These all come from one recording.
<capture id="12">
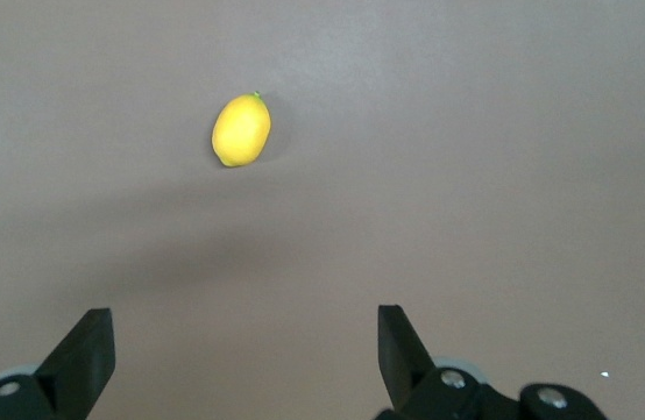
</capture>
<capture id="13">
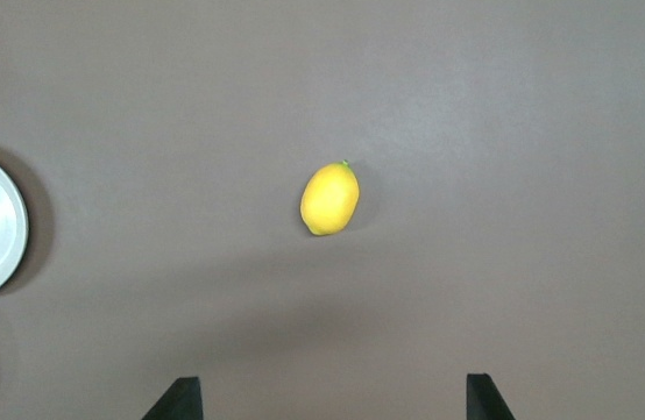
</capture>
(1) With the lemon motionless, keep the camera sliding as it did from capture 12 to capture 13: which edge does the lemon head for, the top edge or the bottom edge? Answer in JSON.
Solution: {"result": "the bottom edge"}
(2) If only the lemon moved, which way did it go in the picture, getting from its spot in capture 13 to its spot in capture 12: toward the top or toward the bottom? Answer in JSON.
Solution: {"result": "toward the top"}
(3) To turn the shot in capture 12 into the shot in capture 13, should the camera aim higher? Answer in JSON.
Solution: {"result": "yes"}
